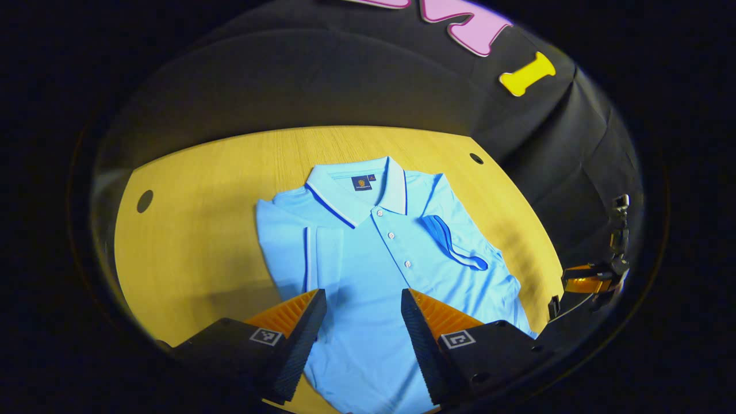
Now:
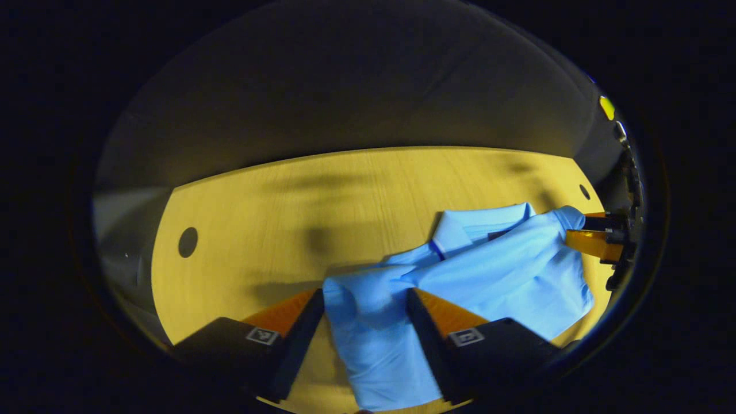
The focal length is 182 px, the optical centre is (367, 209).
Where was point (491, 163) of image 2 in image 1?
[365, 132]
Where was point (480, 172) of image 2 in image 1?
[351, 138]
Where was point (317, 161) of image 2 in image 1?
[235, 139]
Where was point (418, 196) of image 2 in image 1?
[295, 153]
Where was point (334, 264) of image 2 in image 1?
[236, 194]
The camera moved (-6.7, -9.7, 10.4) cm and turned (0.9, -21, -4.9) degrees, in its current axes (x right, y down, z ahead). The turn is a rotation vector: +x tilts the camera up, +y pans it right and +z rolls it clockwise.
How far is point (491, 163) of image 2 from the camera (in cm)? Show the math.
Match in image 1: (365, 132)
Lens distortion: too large to triangulate
Depth: about 25.7 cm
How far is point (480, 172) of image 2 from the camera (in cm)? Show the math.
Match in image 1: (351, 138)
Lens distortion: too large to triangulate
Depth: about 24.4 cm
